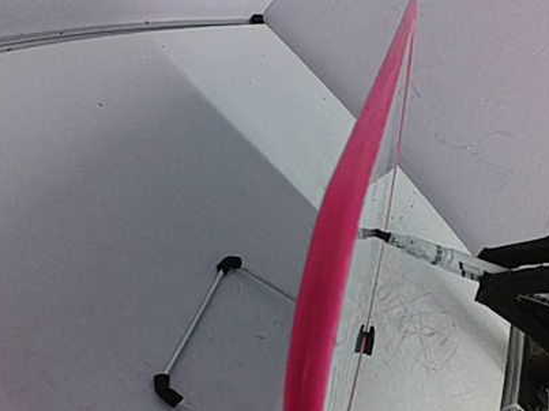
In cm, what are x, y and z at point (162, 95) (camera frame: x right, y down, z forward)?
(-12.8, -12.6, 51.2)

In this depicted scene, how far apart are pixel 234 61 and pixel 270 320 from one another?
41.0cm

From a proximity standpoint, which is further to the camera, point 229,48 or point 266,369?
point 229,48

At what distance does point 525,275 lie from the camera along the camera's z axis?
180 millimetres

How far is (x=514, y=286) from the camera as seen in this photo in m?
0.180

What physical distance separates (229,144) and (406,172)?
0.415 m

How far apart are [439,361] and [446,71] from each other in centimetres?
48.1

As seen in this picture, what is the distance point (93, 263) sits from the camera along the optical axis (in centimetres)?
33.5

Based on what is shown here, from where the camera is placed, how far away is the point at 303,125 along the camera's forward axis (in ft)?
2.204

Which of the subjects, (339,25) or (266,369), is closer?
(266,369)

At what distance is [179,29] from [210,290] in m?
0.417

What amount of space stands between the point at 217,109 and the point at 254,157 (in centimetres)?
7.9

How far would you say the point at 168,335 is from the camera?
0.338 m

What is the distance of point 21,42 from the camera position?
0.433m

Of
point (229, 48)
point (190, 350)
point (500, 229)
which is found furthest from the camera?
point (500, 229)

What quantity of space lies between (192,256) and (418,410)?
0.961 ft

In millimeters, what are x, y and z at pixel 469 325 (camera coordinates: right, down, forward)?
(287, 177, 628)

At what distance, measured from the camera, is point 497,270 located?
18.5 centimetres

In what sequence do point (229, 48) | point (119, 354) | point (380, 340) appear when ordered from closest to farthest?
point (119, 354), point (380, 340), point (229, 48)

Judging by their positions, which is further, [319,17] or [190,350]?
[319,17]

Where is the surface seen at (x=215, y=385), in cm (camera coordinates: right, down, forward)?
(-4.6, 13.7, 33.4)

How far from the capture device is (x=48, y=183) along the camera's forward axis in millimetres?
352

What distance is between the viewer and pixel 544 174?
2.313 ft
